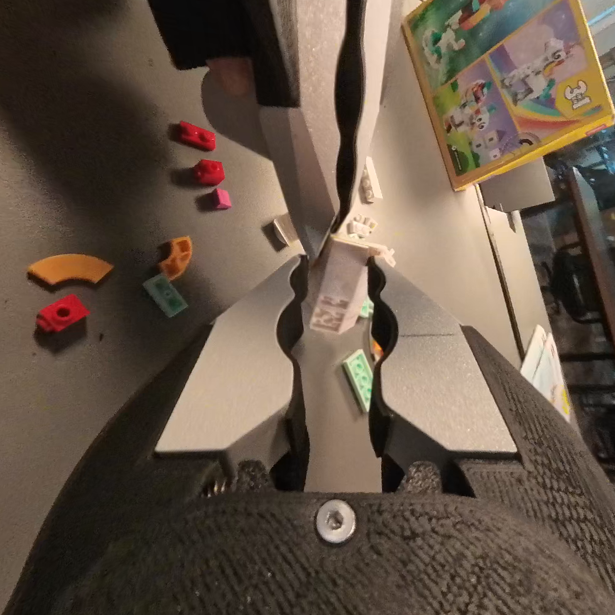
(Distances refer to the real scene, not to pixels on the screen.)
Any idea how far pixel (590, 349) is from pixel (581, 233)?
approx. 3068mm
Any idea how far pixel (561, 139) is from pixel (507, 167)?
approx. 51mm
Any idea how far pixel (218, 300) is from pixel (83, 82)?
approx. 98mm
